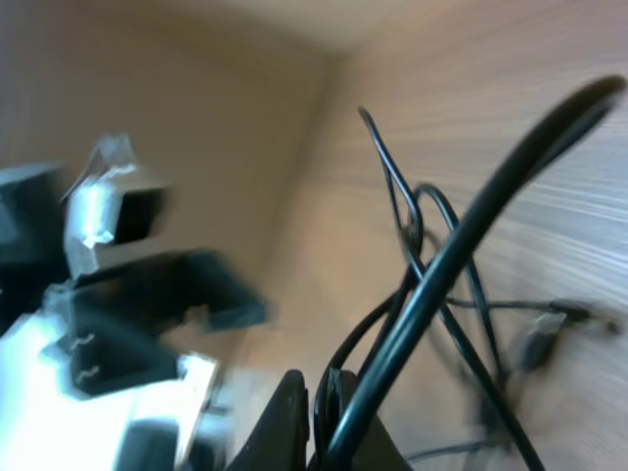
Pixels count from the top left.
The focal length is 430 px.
### Find the depth of pixel 296,394. Report lengths in metres.
0.08 metres

### distance camera pixel 544,209
Report lengths in metres.
0.23 metres

### Now determine: pixel 465,148 or pixel 482,292, which is farther from the camera?
pixel 465,148

### I'd like the distance from the camera to pixel 291,98. Report lengths in metres.
0.94 metres

